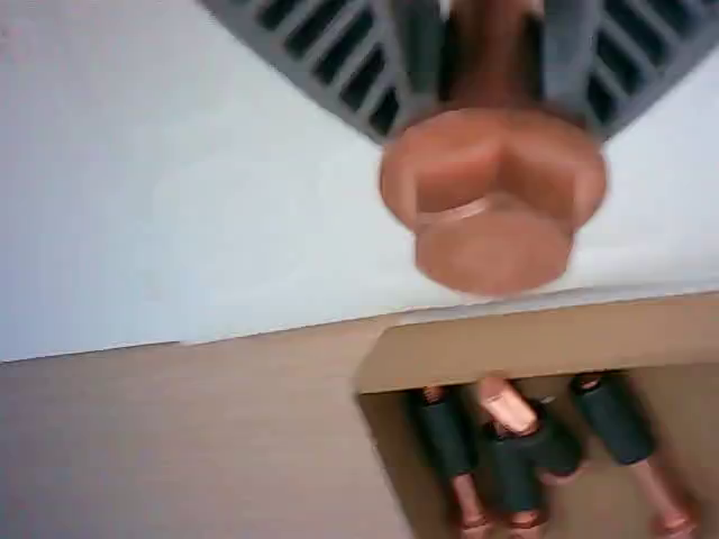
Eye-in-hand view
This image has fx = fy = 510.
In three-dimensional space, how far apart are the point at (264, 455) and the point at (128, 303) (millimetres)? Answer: 117 millimetres
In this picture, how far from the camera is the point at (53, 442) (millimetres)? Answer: 269 millimetres
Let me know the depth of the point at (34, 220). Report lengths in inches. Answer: 11.5 inches
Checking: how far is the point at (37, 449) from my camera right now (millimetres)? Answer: 266 millimetres
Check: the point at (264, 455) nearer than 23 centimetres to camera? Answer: no
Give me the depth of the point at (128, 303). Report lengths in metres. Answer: 0.295 metres
